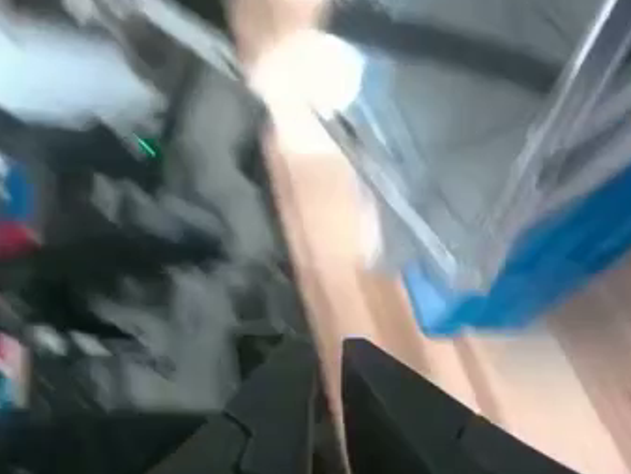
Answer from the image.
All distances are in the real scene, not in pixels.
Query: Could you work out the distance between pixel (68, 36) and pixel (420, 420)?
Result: Straight line: 4437 millimetres.
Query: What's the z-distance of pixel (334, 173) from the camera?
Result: Around 355 millimetres.
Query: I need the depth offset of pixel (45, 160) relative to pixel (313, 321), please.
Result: Pixel (45, 160) is 345 millimetres farther back.
